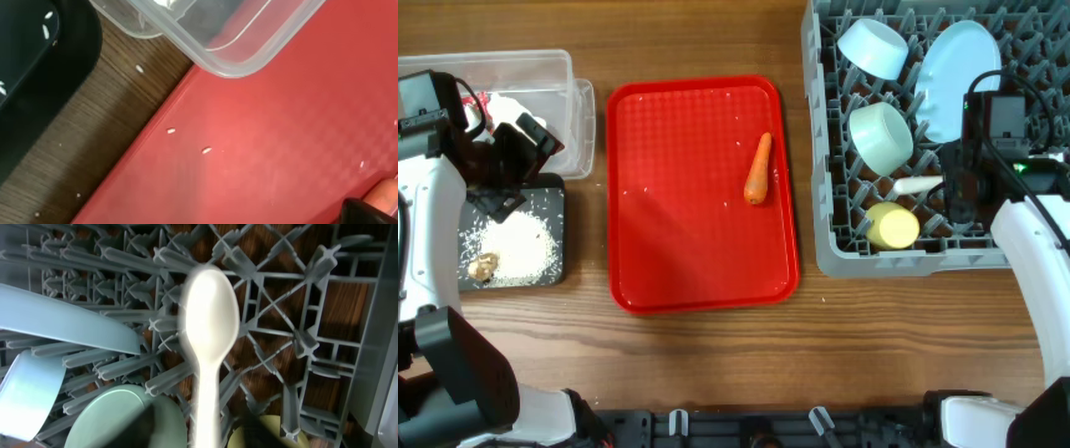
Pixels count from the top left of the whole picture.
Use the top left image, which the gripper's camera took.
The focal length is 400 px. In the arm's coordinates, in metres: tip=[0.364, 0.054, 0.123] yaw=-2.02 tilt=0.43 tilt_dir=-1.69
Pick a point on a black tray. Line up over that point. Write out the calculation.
Black tray: at (37, 41)
Where the gripper would land: (45, 69)
Gap right in the image ≈ -0.003 m
Gap up in the image ≈ 0.015 m
Image right, in the arm's axes = (cos(yaw), sin(yaw)) = (cos(-2.02), sin(-2.02)) = (-0.434, -0.901)
Image up, in the arm's axes = (-sin(yaw), cos(yaw)) = (0.901, -0.434)
Move = gap right × image right + gap up × image up = -0.003 × (-0.434, -0.901) + 0.015 × (0.901, -0.434) = (0.015, -0.004) m
Goal = tip + move = (0.364, 0.054) + (0.015, -0.004) = (0.379, 0.050) m
Length of the move = √(0.015² + (-0.004)²) = 0.016 m
Lined up before moving (within 0.02 m)? 0.016 < 0.02, so yes
